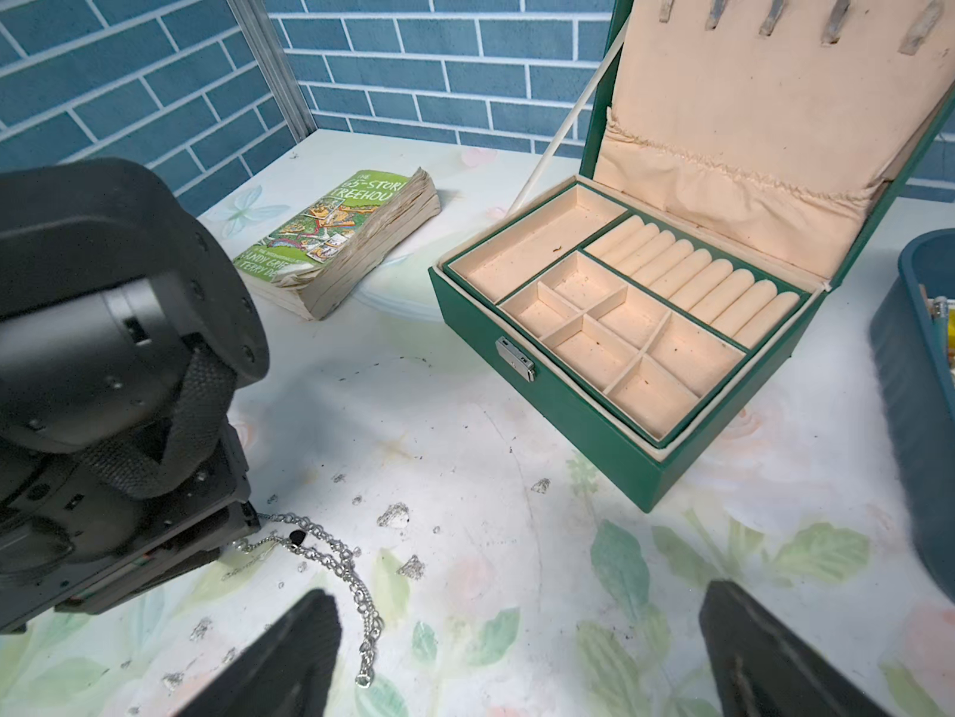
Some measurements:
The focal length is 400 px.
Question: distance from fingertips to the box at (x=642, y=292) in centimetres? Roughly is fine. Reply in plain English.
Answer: The box at (x=642, y=292) is 24 cm away.

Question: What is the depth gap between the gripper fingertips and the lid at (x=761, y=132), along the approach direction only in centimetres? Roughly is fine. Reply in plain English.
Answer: About 27 cm, forward only.

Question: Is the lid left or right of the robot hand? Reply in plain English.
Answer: I'm going with right.

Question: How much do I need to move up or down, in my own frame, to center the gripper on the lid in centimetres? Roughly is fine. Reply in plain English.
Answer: Jog 10 cm up.

